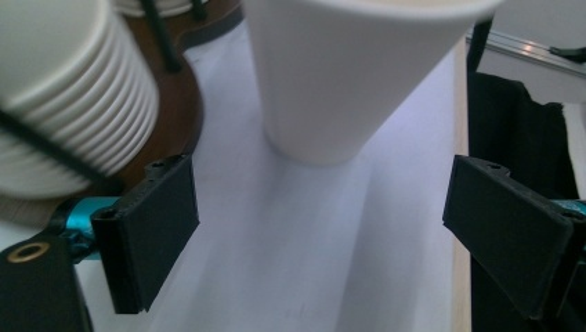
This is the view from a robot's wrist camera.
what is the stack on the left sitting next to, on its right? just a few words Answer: a single white cup
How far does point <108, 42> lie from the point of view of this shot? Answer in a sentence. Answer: It's 9.5 centimeters away.
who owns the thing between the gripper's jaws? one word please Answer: unknown
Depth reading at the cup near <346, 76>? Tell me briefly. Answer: 7.8 centimeters from the camera.
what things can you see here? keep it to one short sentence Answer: there's a white cup, a stack of white cups in a dark rack, a white surface, some black fabric and two black gripper fingers.
